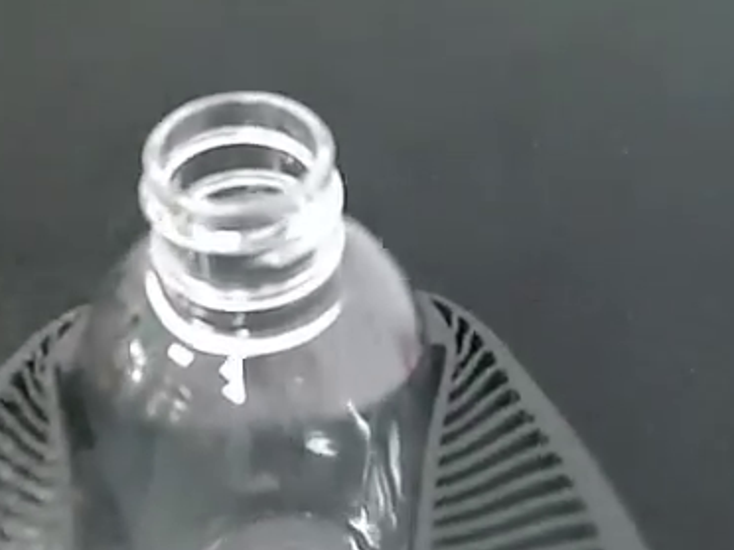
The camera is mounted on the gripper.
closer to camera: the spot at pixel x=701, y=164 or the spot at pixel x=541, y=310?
spot at pixel x=541, y=310
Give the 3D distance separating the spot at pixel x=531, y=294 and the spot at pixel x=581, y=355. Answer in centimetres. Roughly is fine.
2
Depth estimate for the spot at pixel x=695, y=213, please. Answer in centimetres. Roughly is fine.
28
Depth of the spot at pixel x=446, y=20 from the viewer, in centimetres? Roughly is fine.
32
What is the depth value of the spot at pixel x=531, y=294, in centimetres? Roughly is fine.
25
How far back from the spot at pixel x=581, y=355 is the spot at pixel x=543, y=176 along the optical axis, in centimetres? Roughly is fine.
4
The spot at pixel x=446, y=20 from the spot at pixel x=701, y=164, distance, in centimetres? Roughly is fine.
10
